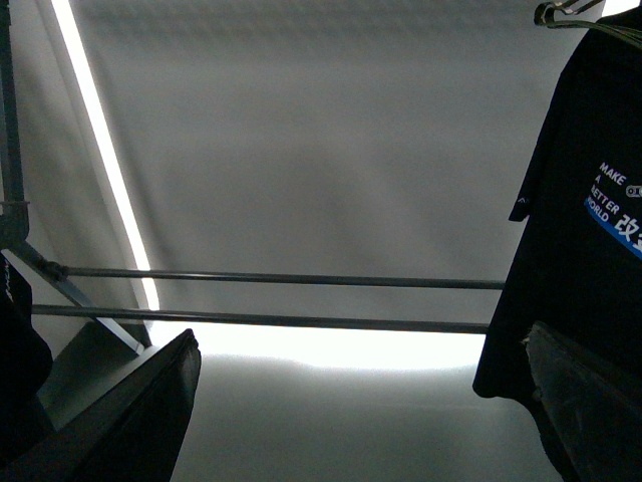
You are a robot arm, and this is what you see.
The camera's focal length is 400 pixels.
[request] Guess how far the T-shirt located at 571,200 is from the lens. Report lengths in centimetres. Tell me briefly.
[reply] 66.9 cm from the camera.
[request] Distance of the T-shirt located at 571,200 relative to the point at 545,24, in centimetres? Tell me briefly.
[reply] 27.9 cm
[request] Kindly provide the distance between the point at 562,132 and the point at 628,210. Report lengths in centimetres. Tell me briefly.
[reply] ~16.3 cm
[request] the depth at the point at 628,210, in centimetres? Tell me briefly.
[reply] 57.0 cm from the camera.
